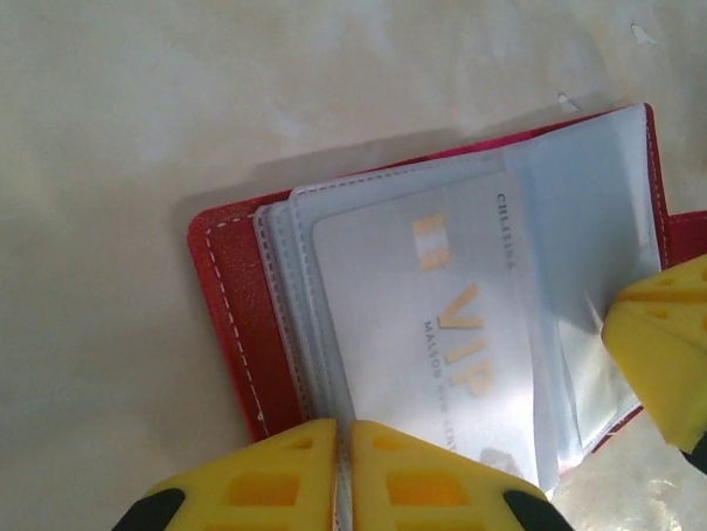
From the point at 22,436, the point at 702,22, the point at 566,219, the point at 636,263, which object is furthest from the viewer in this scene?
the point at 702,22

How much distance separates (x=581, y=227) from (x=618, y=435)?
0.272 feet

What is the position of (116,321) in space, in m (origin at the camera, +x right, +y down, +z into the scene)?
(-0.042, 0.010, 0.080)

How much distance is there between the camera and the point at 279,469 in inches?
2.78

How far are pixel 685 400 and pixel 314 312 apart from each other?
0.098 meters

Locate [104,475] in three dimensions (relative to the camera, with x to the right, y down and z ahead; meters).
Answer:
(-0.044, 0.037, 0.078)

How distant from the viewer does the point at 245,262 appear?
87mm

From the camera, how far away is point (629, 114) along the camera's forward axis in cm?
14.6

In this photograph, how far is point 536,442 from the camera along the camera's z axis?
0.120 meters

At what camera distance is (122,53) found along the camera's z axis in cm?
8.0

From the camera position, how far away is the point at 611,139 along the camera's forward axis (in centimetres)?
13.9

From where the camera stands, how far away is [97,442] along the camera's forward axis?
7.8cm

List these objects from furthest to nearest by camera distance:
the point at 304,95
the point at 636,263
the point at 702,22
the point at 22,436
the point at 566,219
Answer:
the point at 702,22 > the point at 636,263 > the point at 566,219 > the point at 304,95 > the point at 22,436

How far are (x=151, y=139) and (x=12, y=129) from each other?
21 mm

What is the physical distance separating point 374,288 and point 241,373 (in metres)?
0.031

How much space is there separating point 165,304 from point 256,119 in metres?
0.041

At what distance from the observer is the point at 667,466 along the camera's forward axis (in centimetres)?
18.1

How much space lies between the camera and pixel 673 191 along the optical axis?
18.0cm

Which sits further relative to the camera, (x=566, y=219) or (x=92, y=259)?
(x=566, y=219)

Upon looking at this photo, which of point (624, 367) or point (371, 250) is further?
point (624, 367)

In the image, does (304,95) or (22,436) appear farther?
(304,95)

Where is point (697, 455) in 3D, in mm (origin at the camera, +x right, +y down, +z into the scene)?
(89, 49, 119)

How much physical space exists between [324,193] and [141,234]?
34mm
